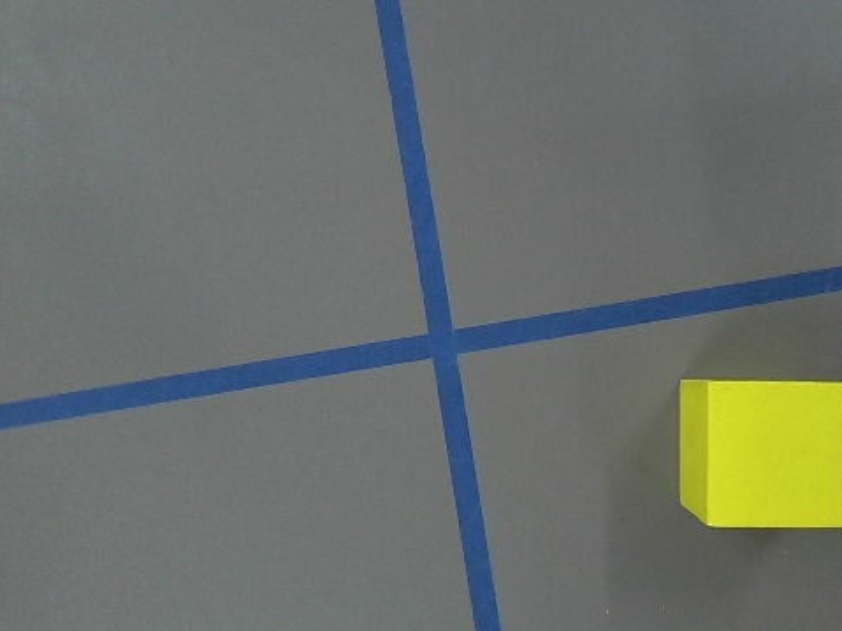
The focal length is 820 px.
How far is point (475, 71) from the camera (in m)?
0.333
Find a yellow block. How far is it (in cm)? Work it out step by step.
Position in the image: (763, 445)
Opposite edges: (764, 382), (764, 526)
Size in the image = 526 - 382 = 144 px
Actual size ≈ 5.0 cm
Distance from the camera = focal length * actual size / size in the image = 820 * 5.0 / 144 = 28.5 cm
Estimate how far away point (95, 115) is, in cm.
32.6
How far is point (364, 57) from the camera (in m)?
0.331
